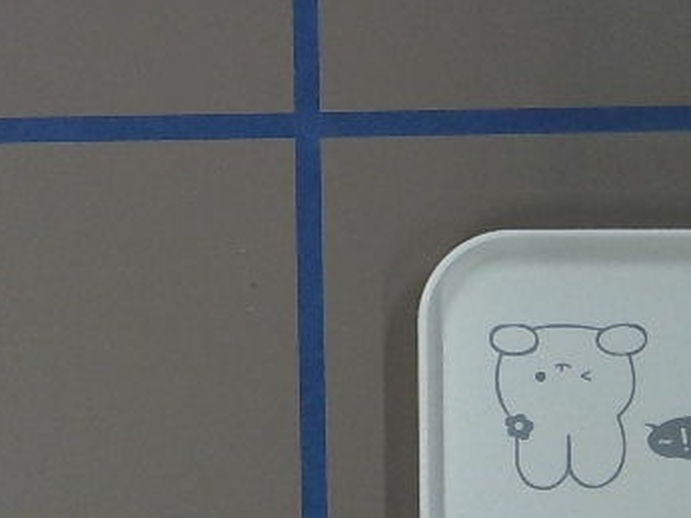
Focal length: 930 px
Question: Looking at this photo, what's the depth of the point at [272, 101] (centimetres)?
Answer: ~36.2cm.

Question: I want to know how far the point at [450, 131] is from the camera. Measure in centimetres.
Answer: ~36.9cm.

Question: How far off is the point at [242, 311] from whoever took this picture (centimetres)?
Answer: ~35.8cm.

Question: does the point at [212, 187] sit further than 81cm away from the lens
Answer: No.

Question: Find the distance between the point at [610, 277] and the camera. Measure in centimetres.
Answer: ~37.0cm.

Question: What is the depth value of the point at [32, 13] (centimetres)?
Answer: ~35.5cm.

